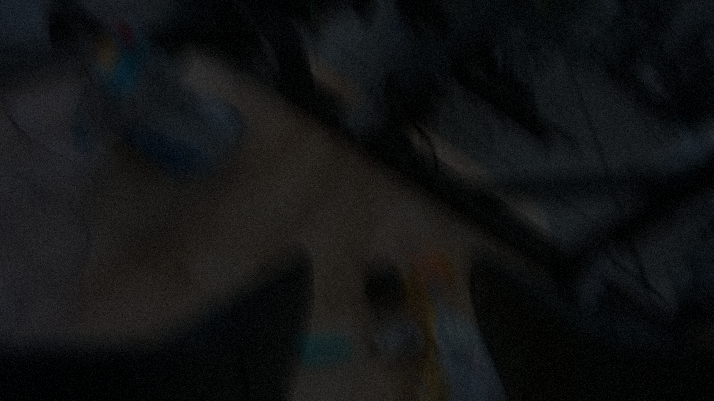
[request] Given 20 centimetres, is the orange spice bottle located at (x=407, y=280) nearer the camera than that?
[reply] No
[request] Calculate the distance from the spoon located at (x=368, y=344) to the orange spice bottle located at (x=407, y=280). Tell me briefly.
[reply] Estimated: 7.8 centimetres.
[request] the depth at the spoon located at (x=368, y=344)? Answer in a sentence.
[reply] Its depth is about 36.7 centimetres.
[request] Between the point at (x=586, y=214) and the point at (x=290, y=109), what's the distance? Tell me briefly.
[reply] About 294.9 centimetres apart.
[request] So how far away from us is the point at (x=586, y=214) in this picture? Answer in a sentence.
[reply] The point at (x=586, y=214) sits about 282.2 centimetres away.
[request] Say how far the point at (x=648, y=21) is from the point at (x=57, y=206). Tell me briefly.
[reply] approx 590.0 centimetres
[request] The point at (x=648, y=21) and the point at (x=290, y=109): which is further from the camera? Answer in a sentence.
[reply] The point at (x=648, y=21) is deeper.
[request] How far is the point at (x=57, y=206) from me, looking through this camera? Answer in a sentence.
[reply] That's 32.1 centimetres.
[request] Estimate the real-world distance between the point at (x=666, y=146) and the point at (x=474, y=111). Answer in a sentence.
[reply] My estimate is 297.3 centimetres.
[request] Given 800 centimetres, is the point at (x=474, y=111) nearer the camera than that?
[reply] Yes
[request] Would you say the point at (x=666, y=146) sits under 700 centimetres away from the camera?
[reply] Yes
